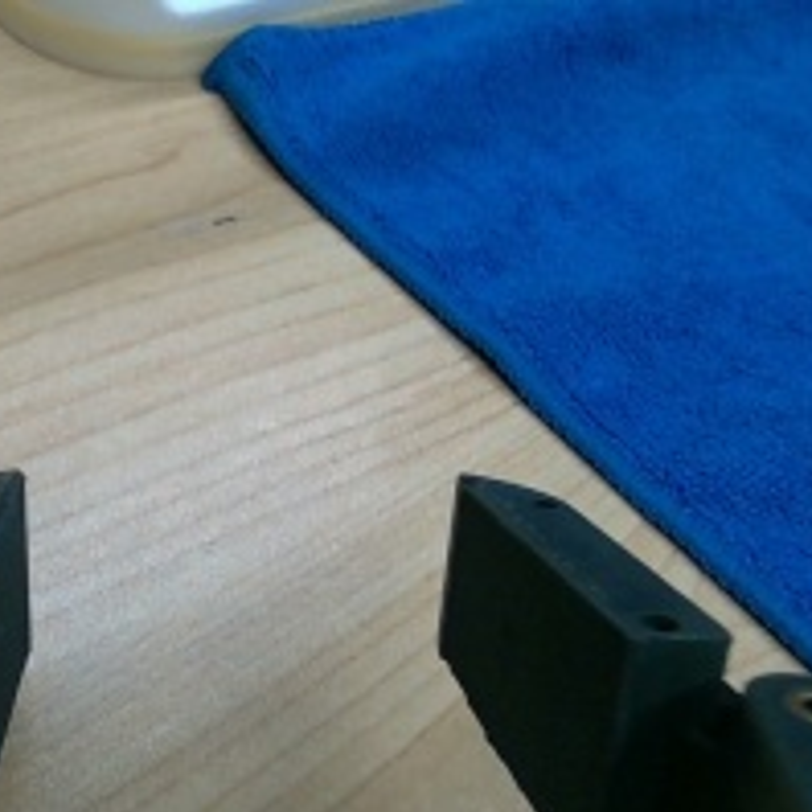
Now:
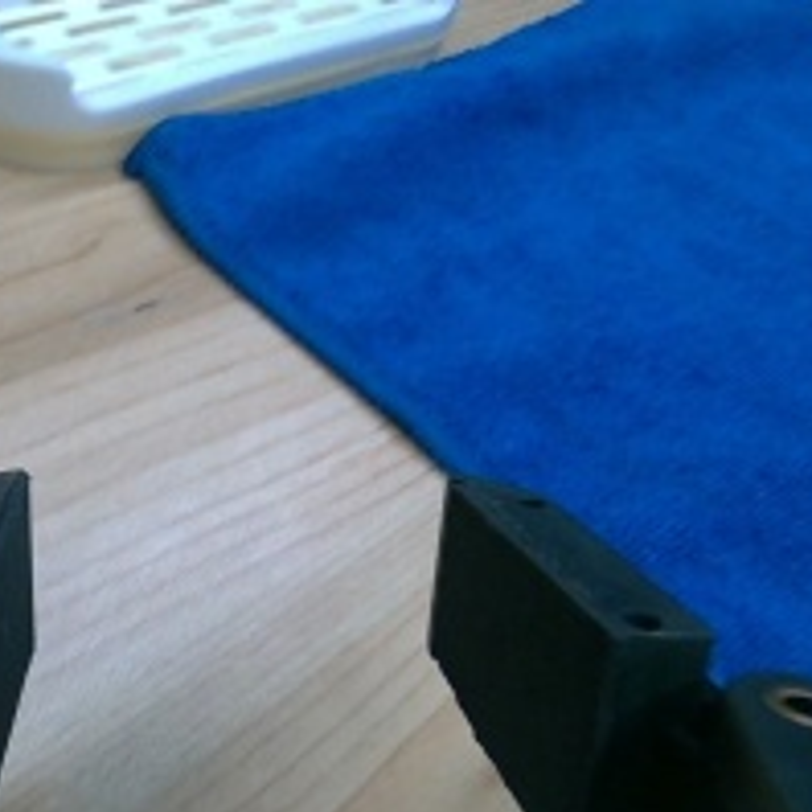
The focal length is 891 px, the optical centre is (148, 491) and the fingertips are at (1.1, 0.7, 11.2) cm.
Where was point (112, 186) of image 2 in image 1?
[191, 97]
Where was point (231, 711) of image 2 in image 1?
[307, 633]
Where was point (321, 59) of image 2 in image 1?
out of view
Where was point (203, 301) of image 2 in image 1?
[284, 219]
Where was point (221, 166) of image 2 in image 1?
[306, 82]
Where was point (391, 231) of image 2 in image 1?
[479, 160]
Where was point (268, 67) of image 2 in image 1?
out of view
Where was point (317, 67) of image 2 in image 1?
out of view
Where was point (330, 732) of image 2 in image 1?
[392, 671]
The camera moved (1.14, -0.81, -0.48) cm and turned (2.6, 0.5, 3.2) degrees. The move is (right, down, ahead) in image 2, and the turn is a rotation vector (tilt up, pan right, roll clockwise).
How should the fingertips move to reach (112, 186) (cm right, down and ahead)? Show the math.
In image 1: (191, 97)
Lens distortion: small
With the camera's turn undone = (191, 97) rotated by (-2.6, -0.5, -3.2) degrees = (162, 143)
Disparity in x = 162 - 112 = 50 px
Pixels from centre = 162 - 148 = 14 px
Depth = (focal length * move right - pixels from centre * move ahead) / disparity = (891 * 1.14 - 14 * (-0.48)) / 50 = (1015.74 - (-6.72)) / 50 = 1022.46 / 50 = 20.4 cm
Right of the camera = (x - centre x) * depth / focal length = (112 - 148) * 20.4 / 891 = -0.8 cm
Down from the camera = (y - centre y) * depth / focal length = (186 - 491) * 20.4 / 891 = -7.0 cm
From the fingertips = (right, down, depth) - fingertips = (-0.8, -7.0, 20.4) - (1.1, 0.7, 11.2) = (-1.9, -7.7, 9.2) cm
Between the fingers? no
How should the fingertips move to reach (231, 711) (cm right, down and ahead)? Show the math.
In image 1: (307, 633)
Lens distortion: small
With the camera's turn undone = (307, 633) rotated by (-2.6, -0.5, -3.2) degrees = (309, 666)
Disparity in x = 309 - 231 = 78 px
Pixels from centre = 309 - 148 = 161 px
Depth = (focal length * move right - pixels from centre * move ahead) / disparity = (891 * 1.14 - 161 * (-0.48)) / 78 = (1015.74 - (-77.28)) / 78 = 1093.02 / 78 = 14.0 cm
Right of the camera = (x - centre x) * depth / focal length = (231 - 148) * 14.0 / 891 = 1.3 cm
Down from the camera = (y - centre y) * depth / focal length = (711 - 491) * 14.0 / 891 = 3.5 cm
From the fingertips = (right, down, depth) - fingertips = (1.3, 3.5, 14.0) - (1.1, 0.7, 11.2) = (0.2, 2.8, 2.8) cm
Between the fingers? no
